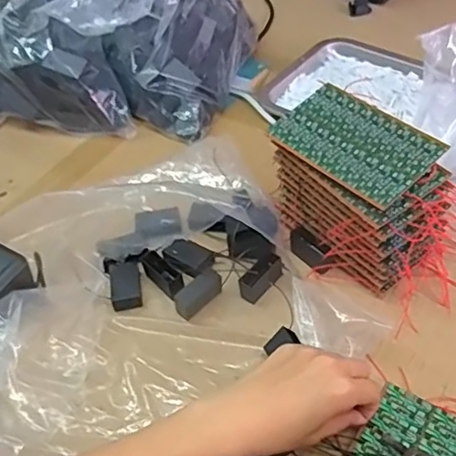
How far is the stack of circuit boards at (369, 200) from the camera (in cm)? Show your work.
Endpoints: (269, 133), (429, 217)
Physical size ≈ 18.6 cm
Apparent size = √((429 - 269)² + (217 - 133)²) = 181 px
Focal length ≈ 570 px
Distance from the camera = focal length × physical size / apparent size = 570 × 18.6 / 181 = 58.6 cm
